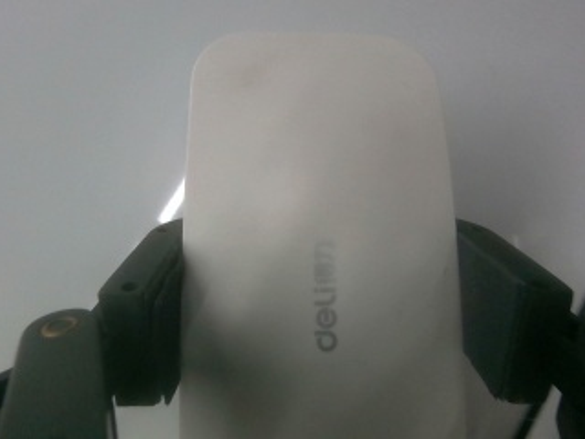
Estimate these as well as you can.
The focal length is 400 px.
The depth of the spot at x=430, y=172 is 3.6 inches.
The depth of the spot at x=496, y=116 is 5.0 inches.
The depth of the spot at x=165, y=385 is 2.9 inches.
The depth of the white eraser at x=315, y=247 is 3.4 inches.
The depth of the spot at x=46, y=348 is 2.3 inches.
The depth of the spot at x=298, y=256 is 3.4 inches.
